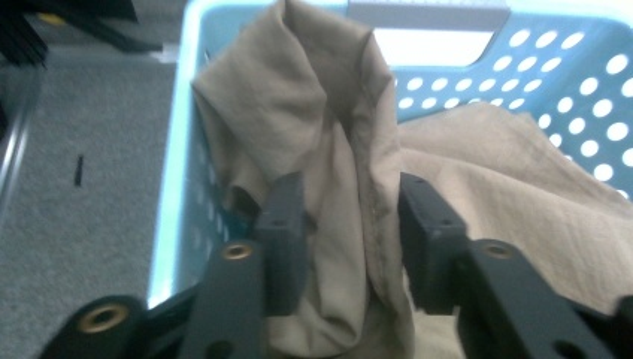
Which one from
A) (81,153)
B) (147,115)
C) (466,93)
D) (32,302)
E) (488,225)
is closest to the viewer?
(488,225)

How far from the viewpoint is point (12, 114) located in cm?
92.2

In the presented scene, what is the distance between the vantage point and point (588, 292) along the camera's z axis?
13.7 cm

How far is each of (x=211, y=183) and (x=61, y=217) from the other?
92.4 centimetres

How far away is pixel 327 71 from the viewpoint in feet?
0.325

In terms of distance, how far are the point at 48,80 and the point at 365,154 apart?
1256mm

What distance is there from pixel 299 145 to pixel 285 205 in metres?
0.026

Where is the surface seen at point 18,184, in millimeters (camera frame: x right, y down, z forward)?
(-780, 13, 840)

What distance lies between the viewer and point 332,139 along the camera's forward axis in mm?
108

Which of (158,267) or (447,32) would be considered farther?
(447,32)

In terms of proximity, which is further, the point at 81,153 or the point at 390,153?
the point at 81,153

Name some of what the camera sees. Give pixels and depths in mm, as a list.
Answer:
- cloth (314, 112): 97 mm

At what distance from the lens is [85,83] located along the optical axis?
1.000 meters

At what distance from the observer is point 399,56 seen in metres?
0.167

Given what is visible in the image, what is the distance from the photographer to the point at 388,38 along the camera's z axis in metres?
0.158

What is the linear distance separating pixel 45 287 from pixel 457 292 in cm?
96.6

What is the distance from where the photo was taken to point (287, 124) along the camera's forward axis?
0.312 feet

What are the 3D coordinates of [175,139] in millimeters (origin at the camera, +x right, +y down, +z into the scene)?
(-44, -12, 101)
